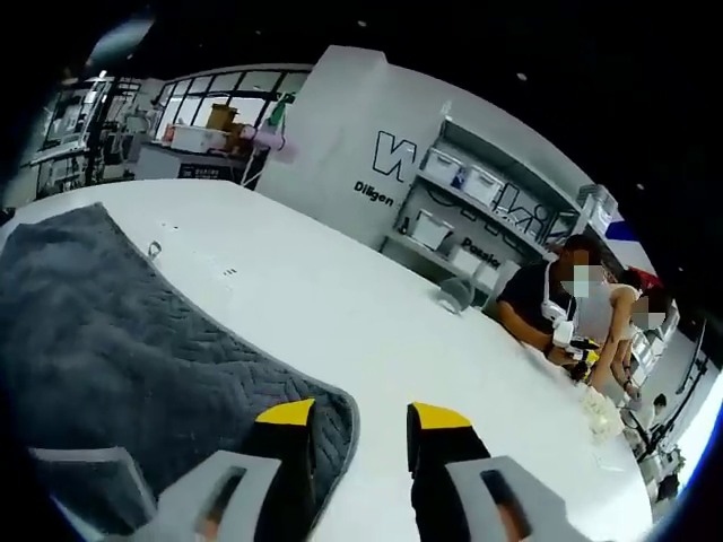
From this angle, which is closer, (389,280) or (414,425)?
(414,425)

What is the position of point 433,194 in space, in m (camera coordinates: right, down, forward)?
(0.771, -1.058, 2.423)

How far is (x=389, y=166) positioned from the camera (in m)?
2.552

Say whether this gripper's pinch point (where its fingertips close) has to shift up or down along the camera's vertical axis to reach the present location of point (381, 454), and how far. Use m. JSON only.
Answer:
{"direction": "down", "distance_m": 0.108}

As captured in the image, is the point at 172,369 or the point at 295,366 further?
the point at 295,366

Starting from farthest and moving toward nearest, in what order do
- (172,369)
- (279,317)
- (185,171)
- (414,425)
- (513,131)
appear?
(513,131) > (185,171) > (279,317) > (172,369) > (414,425)

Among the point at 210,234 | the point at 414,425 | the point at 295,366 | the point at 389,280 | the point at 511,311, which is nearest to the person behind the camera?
the point at 414,425

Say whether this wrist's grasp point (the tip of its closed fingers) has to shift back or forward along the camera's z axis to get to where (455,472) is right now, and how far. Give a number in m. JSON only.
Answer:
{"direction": "back", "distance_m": 0.078}

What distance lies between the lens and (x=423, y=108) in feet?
7.254

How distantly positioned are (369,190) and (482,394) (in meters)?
2.689

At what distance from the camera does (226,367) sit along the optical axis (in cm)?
18.6

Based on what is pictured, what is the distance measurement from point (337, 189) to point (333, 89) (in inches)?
55.49

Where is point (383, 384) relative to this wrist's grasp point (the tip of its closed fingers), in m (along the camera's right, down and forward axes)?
(0.014, 0.068, 0.163)

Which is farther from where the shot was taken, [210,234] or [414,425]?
[210,234]

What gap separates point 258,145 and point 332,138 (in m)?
0.946

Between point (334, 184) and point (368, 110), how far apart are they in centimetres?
107.5

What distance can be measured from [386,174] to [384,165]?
118 millimetres

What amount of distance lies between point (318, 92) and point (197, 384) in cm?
337.9

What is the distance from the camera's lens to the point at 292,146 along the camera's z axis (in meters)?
2.496

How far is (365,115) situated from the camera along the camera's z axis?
2.329m

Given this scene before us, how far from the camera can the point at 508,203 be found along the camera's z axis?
2.457m

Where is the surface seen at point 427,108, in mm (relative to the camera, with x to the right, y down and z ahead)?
(773, -2202, 2200)

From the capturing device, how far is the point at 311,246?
61.2 centimetres

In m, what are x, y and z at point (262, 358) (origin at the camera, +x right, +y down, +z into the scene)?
(-0.108, 0.074, 0.231)

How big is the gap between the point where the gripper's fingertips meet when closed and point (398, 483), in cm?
13.6

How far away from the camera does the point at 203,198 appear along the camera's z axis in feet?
1.952

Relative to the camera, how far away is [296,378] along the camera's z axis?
229mm
